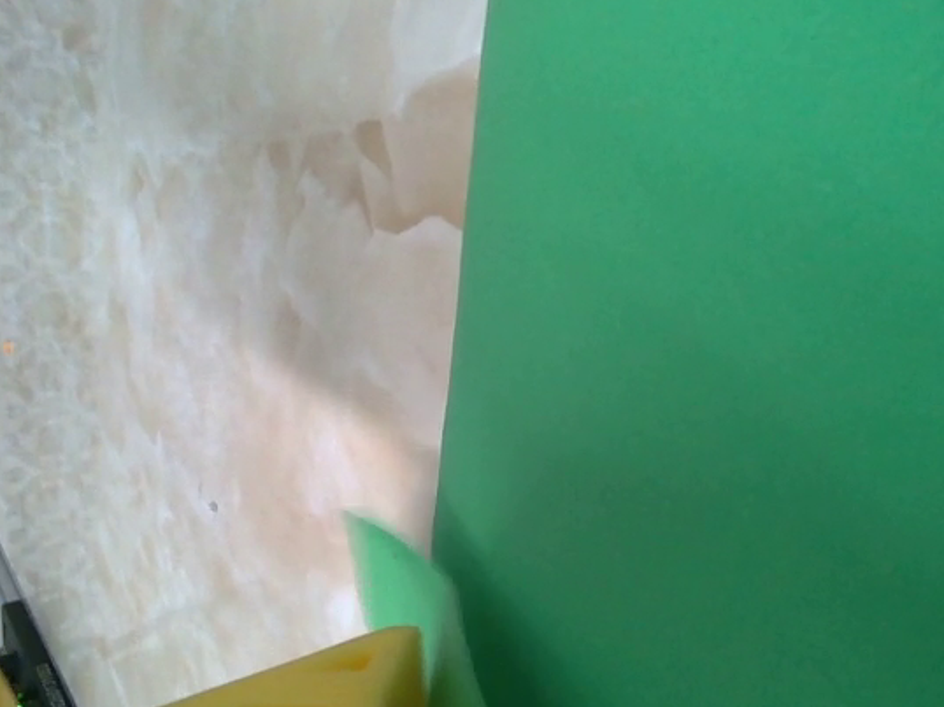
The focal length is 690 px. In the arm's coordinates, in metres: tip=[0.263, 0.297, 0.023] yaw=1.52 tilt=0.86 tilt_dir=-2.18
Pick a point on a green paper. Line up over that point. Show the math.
Green paper: at (751, 541)
Spot straight below the gripper: (552, 642)
Gap right in the image ≈ 0.030 m
Gap up in the image ≈ 0.020 m
Image right, in the arm's axes = (cos(yaw), sin(yaw)) = (cos(1.52), sin(1.52)) = (0.051, 0.999)
Image up, in the arm's axes = (-sin(yaw), cos(yaw)) = (-0.999, 0.051)
Move = gap right · image right + gap up · image up = 0.030 · (0.051, 0.999) + 0.020 · (-0.999, 0.051) = (-0.018, 0.031) m
Target = tip + move = (0.263, 0.297) + (-0.018, 0.031) = (0.245, 0.328) m
Length of the move = √((-0.018)² + 0.031²) = 0.036 m
Lined up to begin with (within 0.02 m)? 0.036 ≥ 0.02, so no
